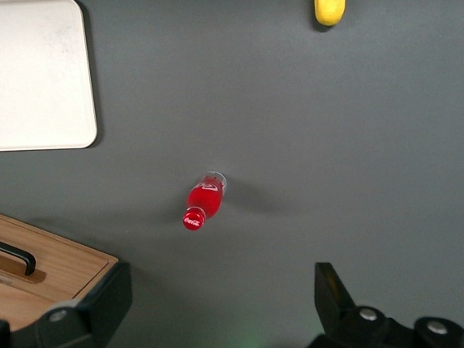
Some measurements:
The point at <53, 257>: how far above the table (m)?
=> It's 0.066 m up.
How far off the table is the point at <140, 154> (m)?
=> Its height is 0.000 m.
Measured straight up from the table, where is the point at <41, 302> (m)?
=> It's 0.169 m up.
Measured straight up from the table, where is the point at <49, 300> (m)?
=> Its height is 0.161 m.
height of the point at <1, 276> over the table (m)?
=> It's 0.150 m up.
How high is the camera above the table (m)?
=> It's 0.588 m up.
